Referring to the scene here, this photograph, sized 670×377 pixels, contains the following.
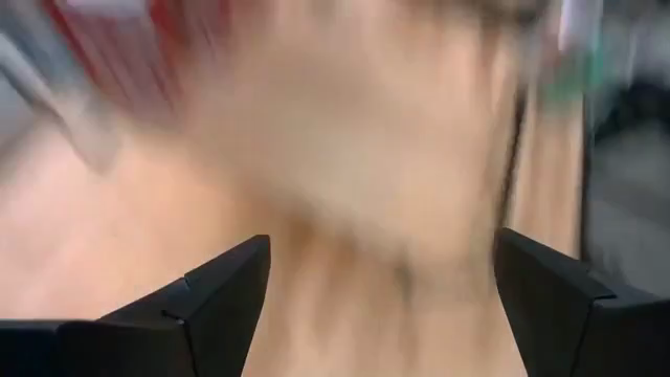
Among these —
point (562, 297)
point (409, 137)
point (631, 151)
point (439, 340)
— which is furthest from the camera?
point (631, 151)

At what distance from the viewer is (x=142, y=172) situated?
37.9 cm

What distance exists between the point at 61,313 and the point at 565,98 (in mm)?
741

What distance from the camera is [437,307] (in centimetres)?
38.6

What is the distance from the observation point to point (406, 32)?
56.9 cm

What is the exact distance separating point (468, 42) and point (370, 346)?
20.88 inches

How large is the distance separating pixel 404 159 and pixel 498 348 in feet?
0.903

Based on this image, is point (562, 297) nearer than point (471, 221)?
Yes

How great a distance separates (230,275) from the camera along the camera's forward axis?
7.5cm

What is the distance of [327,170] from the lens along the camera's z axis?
0.291m

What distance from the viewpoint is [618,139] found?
610 millimetres

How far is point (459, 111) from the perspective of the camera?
0.349 meters

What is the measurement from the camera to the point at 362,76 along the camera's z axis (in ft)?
1.097

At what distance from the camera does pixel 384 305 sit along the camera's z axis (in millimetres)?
372

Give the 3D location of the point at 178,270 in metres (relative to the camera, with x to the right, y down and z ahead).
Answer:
(-0.163, 0.082, 0.347)

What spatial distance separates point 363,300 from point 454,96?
9.33 inches

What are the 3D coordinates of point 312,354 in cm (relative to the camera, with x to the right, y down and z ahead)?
(-2.5, 16.7, 34.7)

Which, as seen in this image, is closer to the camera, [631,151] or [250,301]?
[250,301]

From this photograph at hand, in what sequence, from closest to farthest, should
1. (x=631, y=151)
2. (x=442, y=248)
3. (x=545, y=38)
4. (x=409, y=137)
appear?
(x=442, y=248) < (x=409, y=137) < (x=545, y=38) < (x=631, y=151)

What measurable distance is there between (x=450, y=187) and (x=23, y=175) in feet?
1.471

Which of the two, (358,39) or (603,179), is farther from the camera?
(603,179)

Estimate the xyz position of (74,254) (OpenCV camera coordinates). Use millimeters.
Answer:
(-273, 66, 349)

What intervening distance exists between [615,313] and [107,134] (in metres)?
0.456
